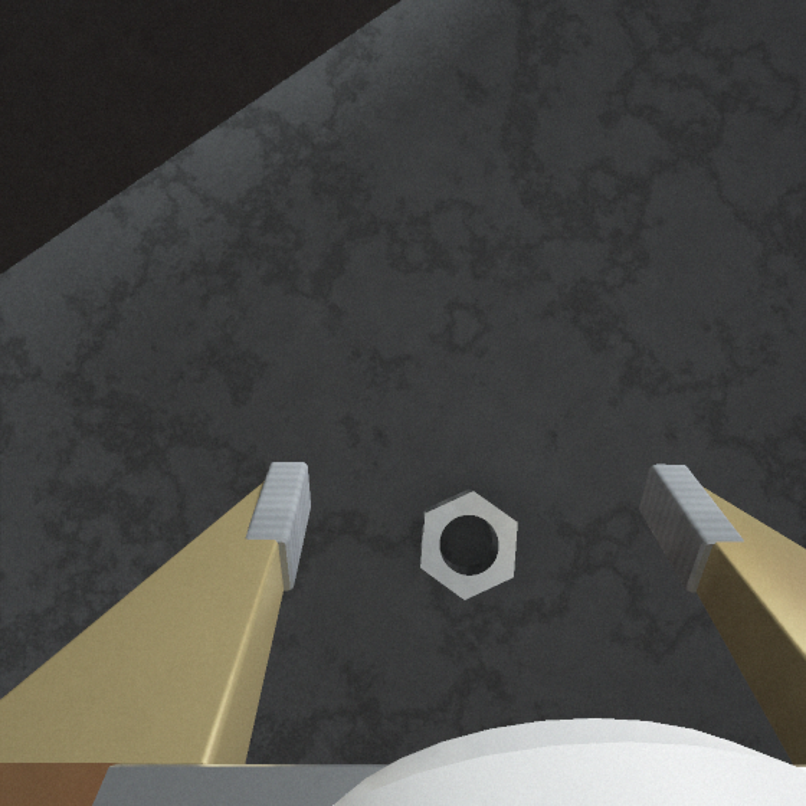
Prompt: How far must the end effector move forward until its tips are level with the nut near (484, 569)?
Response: 7.6 cm

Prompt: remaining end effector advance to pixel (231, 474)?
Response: 11.5 cm

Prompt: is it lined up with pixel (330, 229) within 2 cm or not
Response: No

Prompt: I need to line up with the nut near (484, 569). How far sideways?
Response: Right by 1.9 cm

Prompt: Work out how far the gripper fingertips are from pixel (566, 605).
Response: 15.8 cm

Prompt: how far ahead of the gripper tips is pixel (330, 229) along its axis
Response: 18.0 cm

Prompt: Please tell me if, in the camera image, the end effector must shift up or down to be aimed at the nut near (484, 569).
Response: Down

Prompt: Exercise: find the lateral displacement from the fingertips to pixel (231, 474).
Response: Left by 9.4 cm

